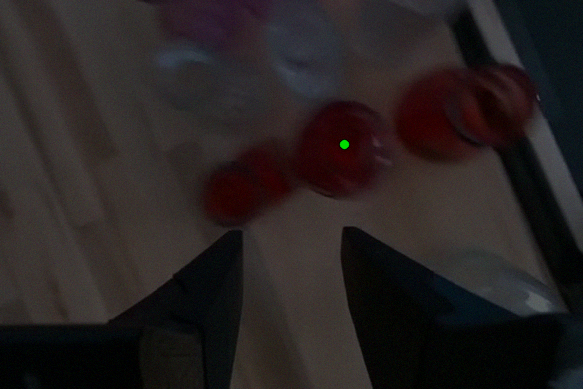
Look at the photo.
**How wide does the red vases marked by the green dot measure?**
roughly 4.4 cm

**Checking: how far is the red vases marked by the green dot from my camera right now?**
roughly 18.2 cm

